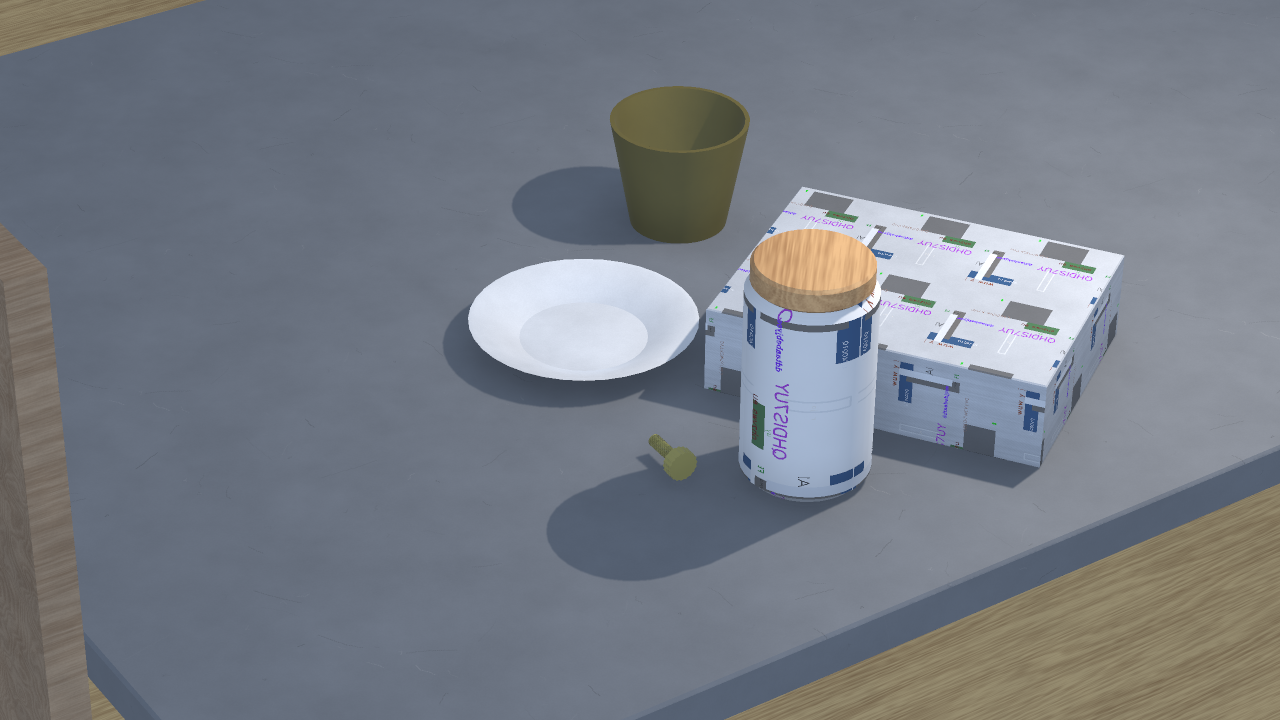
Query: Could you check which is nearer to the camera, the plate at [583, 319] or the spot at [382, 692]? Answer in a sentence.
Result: The spot at [382, 692] is closer to the camera.
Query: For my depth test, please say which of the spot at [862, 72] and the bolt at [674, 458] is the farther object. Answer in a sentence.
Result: The spot at [862, 72], it's more distant.
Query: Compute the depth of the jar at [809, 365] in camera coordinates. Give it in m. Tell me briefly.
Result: Depth: 1.88 m.
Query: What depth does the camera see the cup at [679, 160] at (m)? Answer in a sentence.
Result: It's 2.14 m away.
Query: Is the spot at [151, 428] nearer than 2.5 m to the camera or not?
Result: Yes
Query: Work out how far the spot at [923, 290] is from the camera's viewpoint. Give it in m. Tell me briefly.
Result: 2.03 m from the camera.
